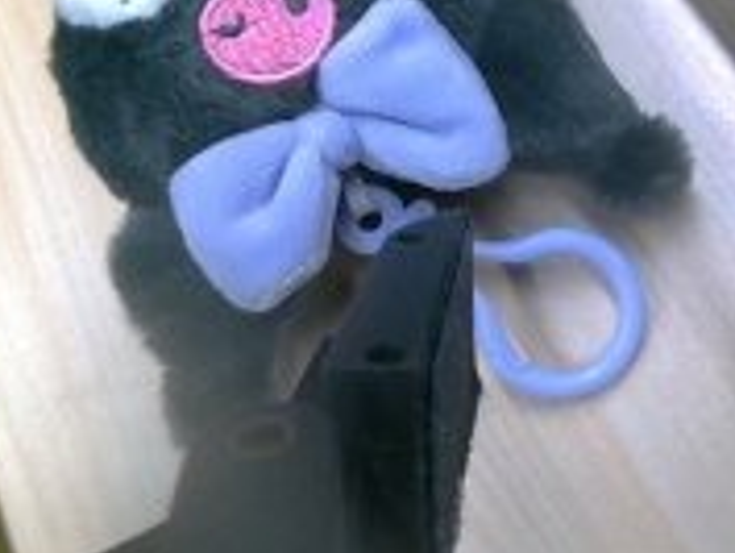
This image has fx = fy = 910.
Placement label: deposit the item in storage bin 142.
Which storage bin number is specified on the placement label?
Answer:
Storage bin 142
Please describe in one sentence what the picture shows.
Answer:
The picture shows a dark plush toy with a blue bow and a blue loop-shaped clip lying on a light wood-like surface, with a black gripper in the foreground.
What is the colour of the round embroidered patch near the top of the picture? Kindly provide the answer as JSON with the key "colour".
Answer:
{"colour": "pink"}
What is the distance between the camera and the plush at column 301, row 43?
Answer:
13.7 centimetres
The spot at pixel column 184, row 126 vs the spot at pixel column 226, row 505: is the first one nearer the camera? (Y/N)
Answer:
N
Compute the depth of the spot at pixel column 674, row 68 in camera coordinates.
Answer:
15.0 centimetres
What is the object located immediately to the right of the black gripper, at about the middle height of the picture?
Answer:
It is a plastic loop-shaped clip.
